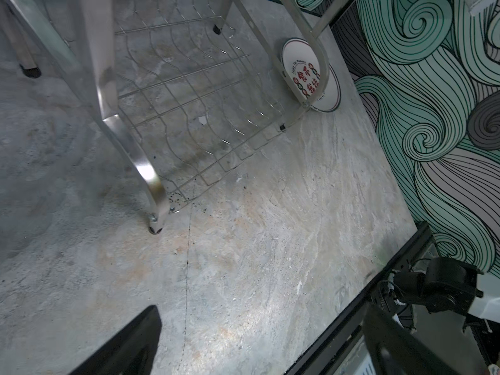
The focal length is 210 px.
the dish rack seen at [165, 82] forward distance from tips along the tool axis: 317 millimetres
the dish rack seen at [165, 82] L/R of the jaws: Left
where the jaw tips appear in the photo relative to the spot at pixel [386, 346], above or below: Above
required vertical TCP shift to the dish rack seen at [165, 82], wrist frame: Up 84 millimetres
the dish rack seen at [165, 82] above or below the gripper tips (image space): Above
